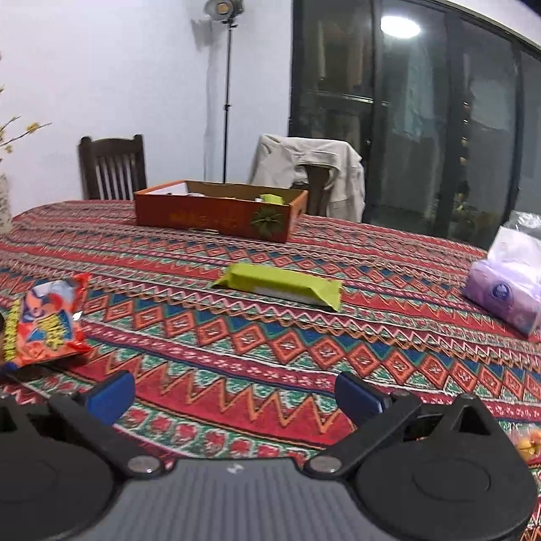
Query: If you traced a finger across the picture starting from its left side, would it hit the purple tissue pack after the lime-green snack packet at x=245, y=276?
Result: yes
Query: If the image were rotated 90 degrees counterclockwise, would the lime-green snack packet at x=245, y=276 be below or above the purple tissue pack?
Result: below
